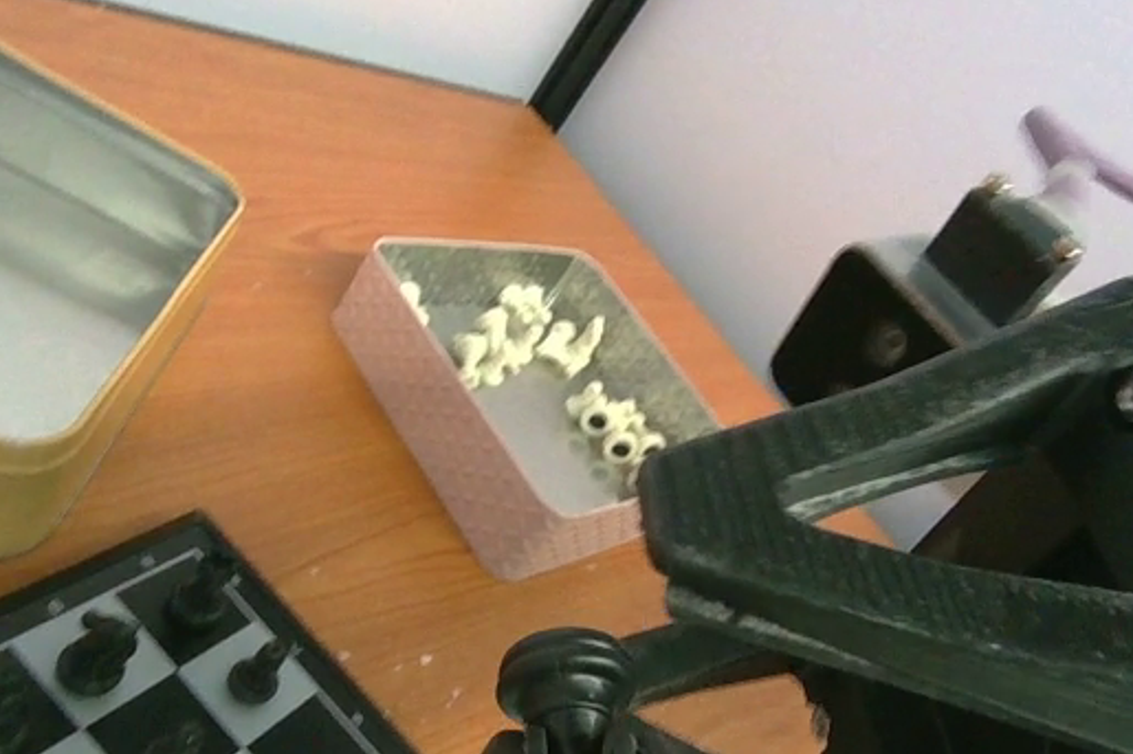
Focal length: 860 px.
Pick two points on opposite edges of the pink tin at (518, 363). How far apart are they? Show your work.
Actual size ~ 18.7 cm
Opposite edges: (439, 239), (630, 540)
Apparent size = sqrt((630 - 439)**2 + (540 - 239)**2) = 356 px
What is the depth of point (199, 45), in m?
0.531
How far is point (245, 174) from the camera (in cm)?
47.1
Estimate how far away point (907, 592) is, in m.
0.086
